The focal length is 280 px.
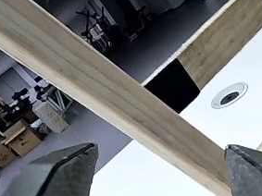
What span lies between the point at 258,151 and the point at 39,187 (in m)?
0.063

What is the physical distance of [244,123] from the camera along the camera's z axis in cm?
32.5

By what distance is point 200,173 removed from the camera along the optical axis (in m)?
0.137

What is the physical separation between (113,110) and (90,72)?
0.060ft

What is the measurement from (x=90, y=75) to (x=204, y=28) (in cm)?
7.3

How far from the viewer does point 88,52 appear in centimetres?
12.4

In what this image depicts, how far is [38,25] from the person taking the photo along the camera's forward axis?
0.120 m

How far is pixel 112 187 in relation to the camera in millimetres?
411

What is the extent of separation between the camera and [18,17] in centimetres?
11.8

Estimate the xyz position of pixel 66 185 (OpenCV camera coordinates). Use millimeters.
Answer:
(-18, 24, 77)

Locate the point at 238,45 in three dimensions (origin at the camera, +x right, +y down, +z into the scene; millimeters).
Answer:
(63, -31, 164)

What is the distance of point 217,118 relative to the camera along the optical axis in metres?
0.377

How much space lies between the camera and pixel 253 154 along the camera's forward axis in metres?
0.078
